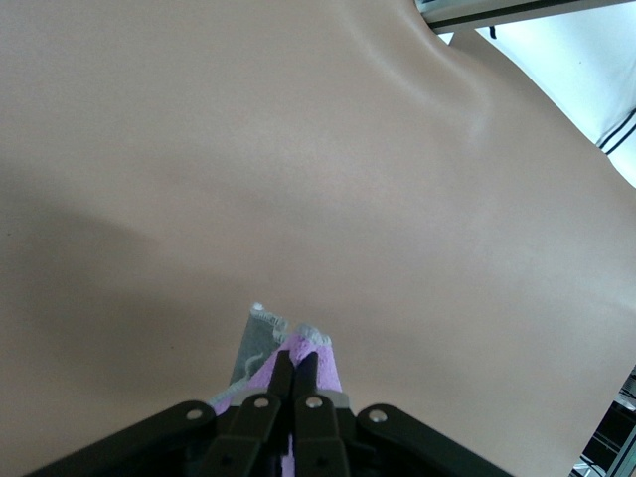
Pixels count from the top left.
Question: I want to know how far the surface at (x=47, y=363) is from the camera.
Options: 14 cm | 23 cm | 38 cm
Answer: 38 cm

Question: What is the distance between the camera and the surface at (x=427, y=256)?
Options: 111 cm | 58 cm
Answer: 58 cm

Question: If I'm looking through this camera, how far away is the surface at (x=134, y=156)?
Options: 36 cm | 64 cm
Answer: 36 cm

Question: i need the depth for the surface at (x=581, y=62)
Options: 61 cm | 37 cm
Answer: 61 cm

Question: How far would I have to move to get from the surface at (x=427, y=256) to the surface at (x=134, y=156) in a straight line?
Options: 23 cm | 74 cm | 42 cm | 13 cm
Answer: 42 cm

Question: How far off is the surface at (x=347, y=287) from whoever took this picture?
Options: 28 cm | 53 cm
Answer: 53 cm

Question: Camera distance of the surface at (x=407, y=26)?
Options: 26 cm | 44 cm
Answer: 44 cm

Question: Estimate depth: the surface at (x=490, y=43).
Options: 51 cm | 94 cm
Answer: 51 cm

